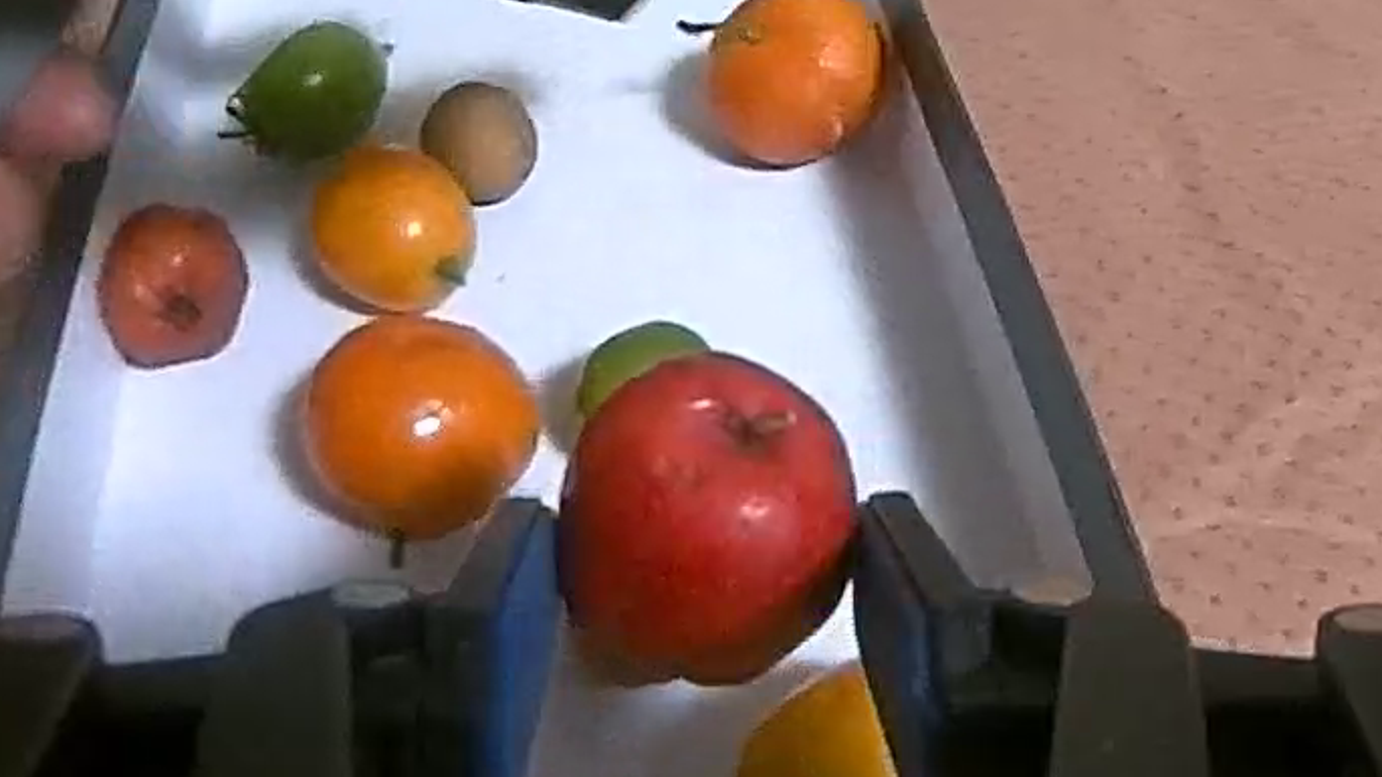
If a portrait-mode effect kept the foreground crisp and blurred the background, which of the mandarin located at (789, 71) or the apple would end up sharper?
the apple
Suppose one were moved onto the camera's line of sight to the other, both keeping their distances. Which of the apple or the mandarin located at (789, 71) would be blocked?
the mandarin
